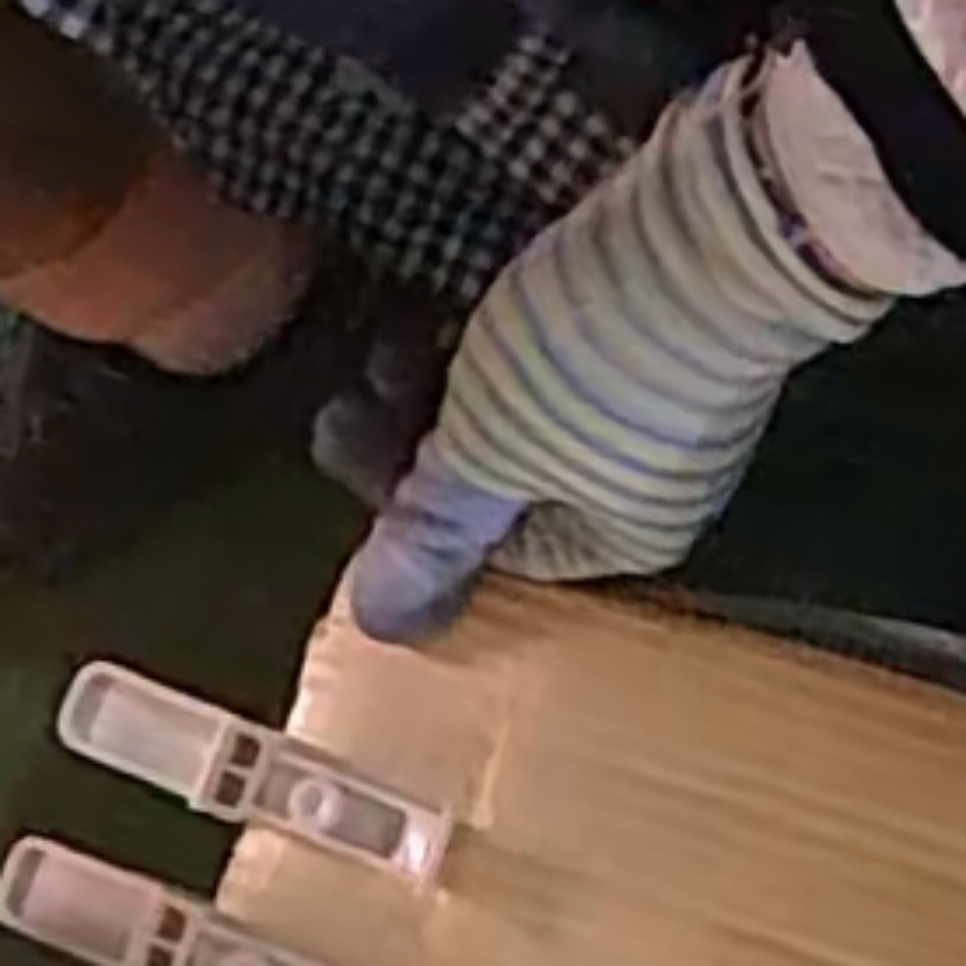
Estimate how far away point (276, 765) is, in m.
0.446
